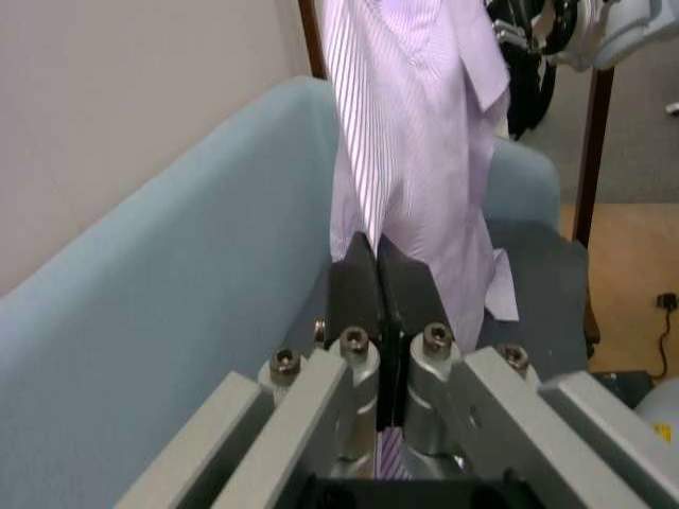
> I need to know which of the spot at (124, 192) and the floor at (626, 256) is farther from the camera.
floor at (626, 256)
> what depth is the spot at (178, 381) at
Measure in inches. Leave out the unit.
24.3
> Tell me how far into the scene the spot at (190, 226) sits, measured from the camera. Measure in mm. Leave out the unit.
638
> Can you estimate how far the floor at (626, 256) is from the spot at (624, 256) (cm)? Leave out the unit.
0.6
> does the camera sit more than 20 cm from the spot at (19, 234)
Yep.
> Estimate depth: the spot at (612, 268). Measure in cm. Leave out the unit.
121.4
